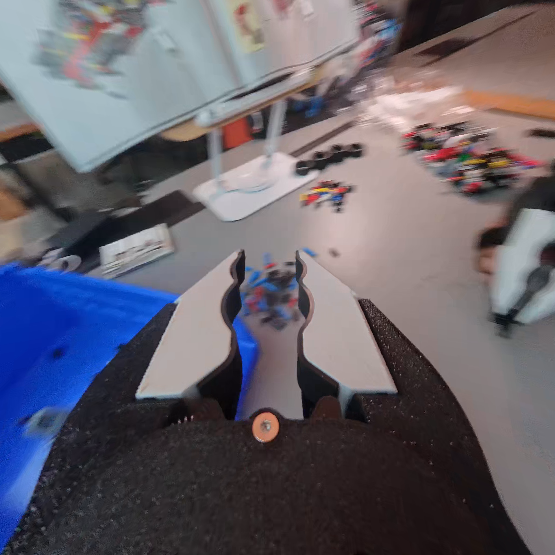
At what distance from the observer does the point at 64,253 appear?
1.299ft

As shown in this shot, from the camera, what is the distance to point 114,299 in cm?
24.4

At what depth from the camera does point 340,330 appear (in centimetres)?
8.2

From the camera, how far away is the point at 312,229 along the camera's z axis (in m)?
0.393

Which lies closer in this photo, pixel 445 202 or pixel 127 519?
pixel 127 519

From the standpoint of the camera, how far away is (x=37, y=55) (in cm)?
24.1

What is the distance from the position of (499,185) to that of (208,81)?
0.480 meters

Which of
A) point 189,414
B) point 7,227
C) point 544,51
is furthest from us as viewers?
point 7,227

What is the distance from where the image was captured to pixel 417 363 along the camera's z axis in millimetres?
71

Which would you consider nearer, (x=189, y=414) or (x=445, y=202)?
(x=189, y=414)

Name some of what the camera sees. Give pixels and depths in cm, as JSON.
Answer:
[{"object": "white stand", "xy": [255, 183], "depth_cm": 48.1}, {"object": "booklet", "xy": [135, 249], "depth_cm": 39.5}, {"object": "blue bin", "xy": [75, 330], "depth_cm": 31.7}]

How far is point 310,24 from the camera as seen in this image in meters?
0.365

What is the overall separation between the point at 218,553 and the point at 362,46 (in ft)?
2.754

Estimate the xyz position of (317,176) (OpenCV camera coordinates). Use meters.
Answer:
(0.084, -0.212, 0.489)

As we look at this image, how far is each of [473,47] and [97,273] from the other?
1.331 meters

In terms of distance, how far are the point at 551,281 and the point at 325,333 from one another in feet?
0.811

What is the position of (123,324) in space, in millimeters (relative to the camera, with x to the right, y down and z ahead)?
(-193, 59, 291)

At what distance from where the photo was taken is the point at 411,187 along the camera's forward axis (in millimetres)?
430
